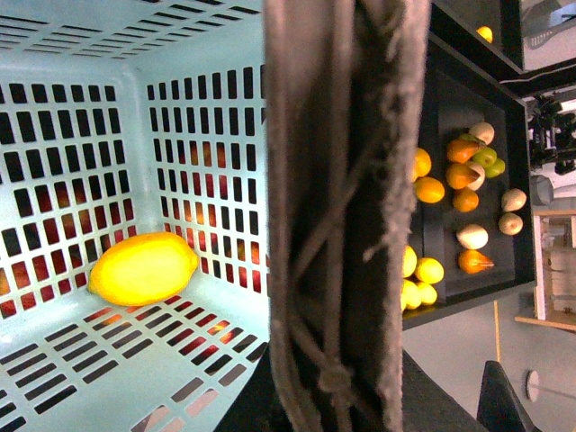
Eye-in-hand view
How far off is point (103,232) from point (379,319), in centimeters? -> Roughly 12.8 centimeters.
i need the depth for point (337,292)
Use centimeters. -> Roughly 5.5 centimeters.
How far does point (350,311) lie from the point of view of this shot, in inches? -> Roughly 2.2 inches.
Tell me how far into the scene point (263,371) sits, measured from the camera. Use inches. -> Roughly 2.7 inches.
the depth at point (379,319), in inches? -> Roughly 2.1 inches.
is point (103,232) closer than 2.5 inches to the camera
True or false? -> False.
